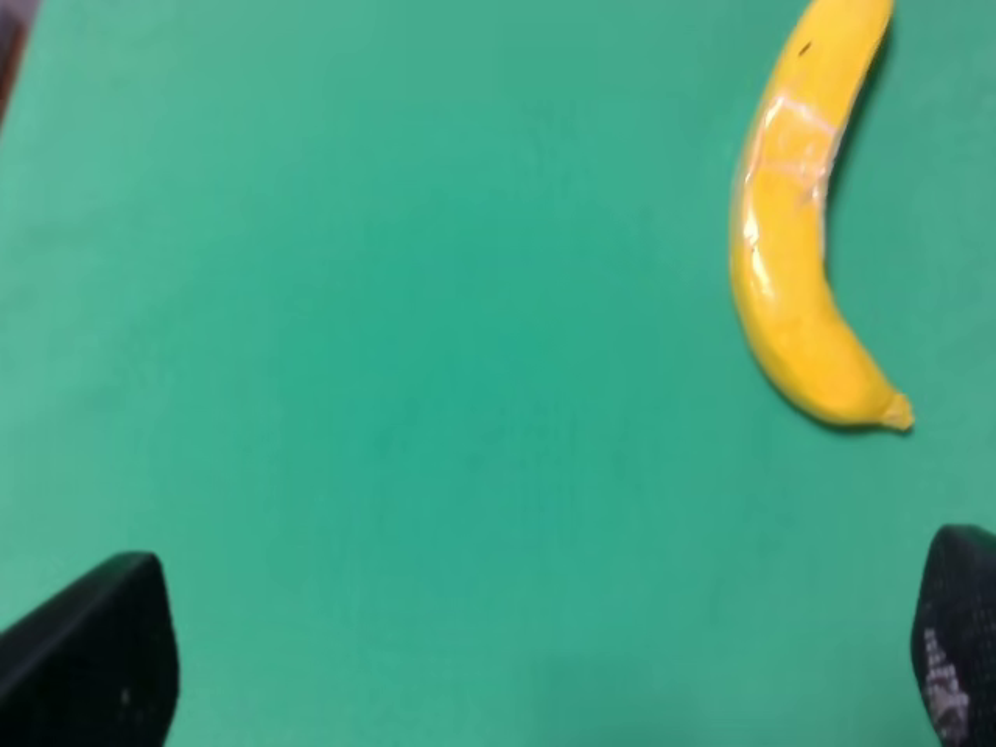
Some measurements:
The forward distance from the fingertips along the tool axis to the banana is 0.209 m.
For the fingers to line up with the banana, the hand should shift 0.101 m to the right.
